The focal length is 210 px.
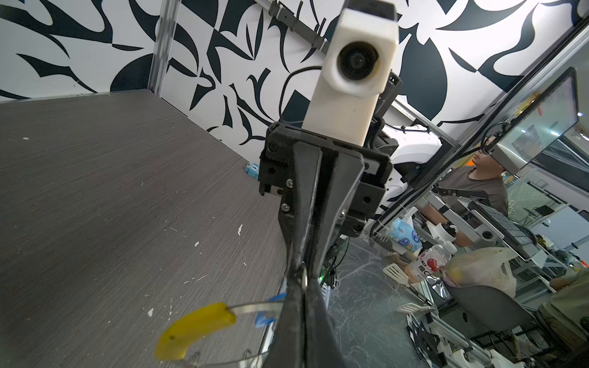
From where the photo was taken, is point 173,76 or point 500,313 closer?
point 173,76

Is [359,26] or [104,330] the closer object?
[359,26]

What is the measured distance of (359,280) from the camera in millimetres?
639

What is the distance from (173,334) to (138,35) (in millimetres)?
868

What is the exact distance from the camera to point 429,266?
73.5 cm

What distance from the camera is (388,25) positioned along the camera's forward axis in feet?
0.32

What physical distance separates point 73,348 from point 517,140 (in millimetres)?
946

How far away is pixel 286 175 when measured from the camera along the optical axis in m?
0.16

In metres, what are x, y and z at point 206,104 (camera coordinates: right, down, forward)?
(-0.373, -0.261, 0.798)

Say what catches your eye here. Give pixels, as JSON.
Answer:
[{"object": "thin grey wire keyring", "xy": [252, 307]}]

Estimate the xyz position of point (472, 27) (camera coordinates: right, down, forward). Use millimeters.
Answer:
(456, -374, 552)

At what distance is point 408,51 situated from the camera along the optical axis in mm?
603

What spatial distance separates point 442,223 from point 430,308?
0.73 metres

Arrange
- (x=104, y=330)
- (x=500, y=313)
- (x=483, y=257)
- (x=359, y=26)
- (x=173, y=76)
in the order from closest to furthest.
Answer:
(x=359, y=26), (x=104, y=330), (x=173, y=76), (x=500, y=313), (x=483, y=257)

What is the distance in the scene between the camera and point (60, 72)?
1.730ft

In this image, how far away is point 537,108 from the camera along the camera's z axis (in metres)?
0.47

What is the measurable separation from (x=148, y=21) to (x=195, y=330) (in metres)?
0.89

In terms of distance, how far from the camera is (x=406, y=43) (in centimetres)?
59.5
